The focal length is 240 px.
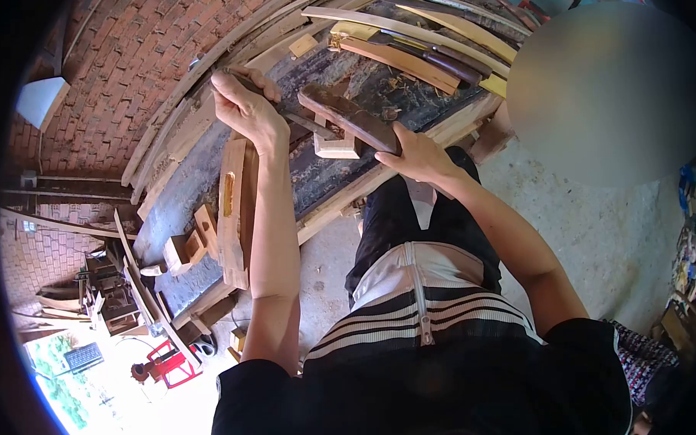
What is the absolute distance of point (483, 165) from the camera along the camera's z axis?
0.979 metres

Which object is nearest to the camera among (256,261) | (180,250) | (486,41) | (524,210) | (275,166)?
(275,166)

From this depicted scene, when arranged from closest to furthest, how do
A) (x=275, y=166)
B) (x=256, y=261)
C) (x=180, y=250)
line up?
(x=275, y=166) < (x=256, y=261) < (x=180, y=250)

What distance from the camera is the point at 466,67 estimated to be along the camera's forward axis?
0.373m

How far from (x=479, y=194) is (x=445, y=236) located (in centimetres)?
19.1

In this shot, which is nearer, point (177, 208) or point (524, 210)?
point (177, 208)

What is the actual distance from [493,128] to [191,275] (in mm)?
1141

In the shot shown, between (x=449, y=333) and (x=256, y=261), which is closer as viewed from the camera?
(x=449, y=333)

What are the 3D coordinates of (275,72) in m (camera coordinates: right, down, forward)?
(-0.200, -0.384, 0.524)

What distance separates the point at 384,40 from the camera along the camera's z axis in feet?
1.414

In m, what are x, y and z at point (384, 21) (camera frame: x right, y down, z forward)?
(0.083, -0.489, 0.433)

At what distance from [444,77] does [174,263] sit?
33.88 inches

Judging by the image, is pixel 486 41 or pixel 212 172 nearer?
pixel 486 41

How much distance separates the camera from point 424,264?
0.367 metres

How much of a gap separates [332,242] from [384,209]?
63.3cm

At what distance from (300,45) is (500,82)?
0.506m

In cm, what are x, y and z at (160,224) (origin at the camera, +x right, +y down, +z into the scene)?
(-68.4, 2.5, 66.0)

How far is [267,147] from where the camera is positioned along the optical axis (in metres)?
0.257

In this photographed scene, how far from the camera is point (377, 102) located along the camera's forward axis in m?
0.466

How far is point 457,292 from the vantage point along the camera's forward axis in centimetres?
21.5

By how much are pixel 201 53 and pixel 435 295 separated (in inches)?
64.81

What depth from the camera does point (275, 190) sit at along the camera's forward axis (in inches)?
11.19

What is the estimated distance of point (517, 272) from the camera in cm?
26.2
